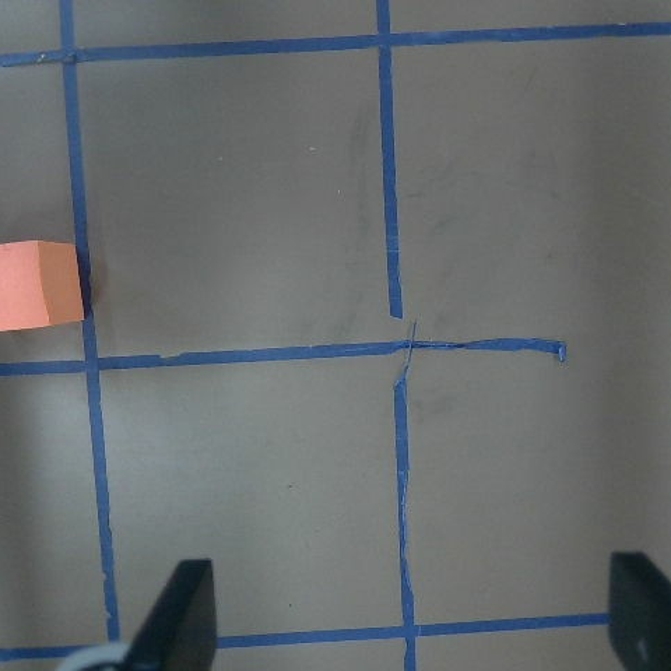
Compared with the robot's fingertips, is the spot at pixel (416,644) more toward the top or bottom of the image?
Bottom.

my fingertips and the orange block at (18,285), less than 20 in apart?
Yep.

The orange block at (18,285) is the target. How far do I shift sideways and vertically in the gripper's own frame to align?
Left 9.8 in; up 2.5 in.

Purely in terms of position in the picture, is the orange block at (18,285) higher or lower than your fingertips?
Higher.

